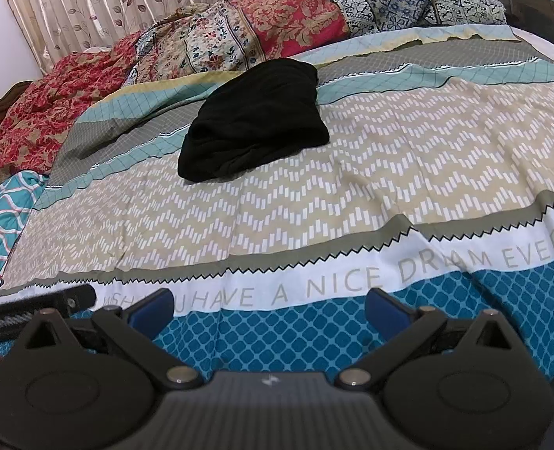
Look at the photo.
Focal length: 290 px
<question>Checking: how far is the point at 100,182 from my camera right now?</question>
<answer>around 545mm</answer>
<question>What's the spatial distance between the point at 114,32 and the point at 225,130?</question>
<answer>around 1251mm</answer>
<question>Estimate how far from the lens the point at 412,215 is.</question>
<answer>around 234mm</answer>
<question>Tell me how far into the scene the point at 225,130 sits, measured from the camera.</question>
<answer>around 371mm</answer>
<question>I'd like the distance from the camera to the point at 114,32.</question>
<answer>around 1022mm</answer>
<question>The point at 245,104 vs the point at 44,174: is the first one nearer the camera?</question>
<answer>yes</answer>
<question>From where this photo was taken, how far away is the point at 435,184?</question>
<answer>around 253mm</answer>
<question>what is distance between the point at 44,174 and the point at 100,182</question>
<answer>around 408mm</answer>
